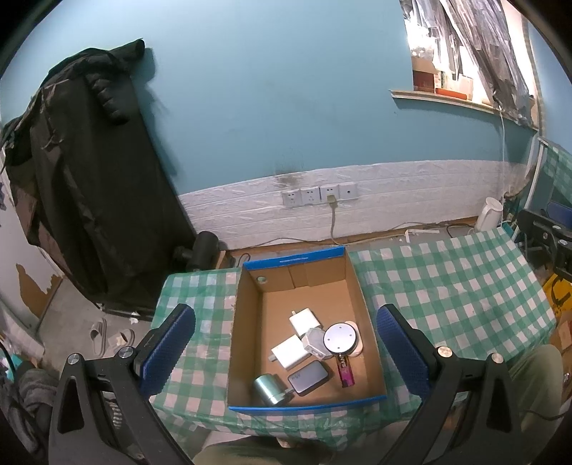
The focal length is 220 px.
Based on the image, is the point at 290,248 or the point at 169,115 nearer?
the point at 169,115

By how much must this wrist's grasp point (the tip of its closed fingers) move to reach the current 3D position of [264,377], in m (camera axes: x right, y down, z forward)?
(-0.036, 0.200, 0.198)

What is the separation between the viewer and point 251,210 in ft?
3.32

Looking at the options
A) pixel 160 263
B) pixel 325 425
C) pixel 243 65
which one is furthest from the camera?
pixel 160 263

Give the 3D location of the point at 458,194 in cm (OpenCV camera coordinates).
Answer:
(95.5, -25.9, 92.0)

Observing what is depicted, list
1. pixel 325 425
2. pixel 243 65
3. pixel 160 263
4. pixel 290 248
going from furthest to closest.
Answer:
pixel 290 248, pixel 160 263, pixel 243 65, pixel 325 425

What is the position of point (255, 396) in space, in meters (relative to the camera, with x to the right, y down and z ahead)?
(-0.054, 0.286, 0.333)

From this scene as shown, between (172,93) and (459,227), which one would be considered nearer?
(172,93)

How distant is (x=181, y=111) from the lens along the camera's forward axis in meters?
0.68

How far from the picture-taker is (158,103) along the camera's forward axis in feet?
2.11

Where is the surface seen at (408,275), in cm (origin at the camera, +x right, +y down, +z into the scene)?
(29.8, 8.3, 47.1)

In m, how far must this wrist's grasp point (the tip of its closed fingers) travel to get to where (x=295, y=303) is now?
0.37

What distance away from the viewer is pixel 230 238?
1.13m

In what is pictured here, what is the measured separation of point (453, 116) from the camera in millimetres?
643

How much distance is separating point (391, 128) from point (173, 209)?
39.87 inches

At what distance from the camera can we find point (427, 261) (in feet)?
1.59

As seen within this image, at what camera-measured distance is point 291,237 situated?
1.13 meters

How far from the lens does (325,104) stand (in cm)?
68.8

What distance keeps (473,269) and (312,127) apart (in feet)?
2.38

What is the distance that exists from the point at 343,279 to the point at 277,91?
0.67 metres

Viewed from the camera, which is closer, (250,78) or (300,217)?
(250,78)

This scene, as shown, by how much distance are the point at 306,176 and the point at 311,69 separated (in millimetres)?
446

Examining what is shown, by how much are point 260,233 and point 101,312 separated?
1177 millimetres

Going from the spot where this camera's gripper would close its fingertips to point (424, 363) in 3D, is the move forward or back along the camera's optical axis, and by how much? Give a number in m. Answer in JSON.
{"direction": "back", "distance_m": 0.070}

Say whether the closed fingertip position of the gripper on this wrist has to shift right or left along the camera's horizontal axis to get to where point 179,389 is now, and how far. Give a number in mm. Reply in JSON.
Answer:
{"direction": "left", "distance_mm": 226}

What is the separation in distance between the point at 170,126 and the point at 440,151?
46.75 inches

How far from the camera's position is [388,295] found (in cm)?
44.8
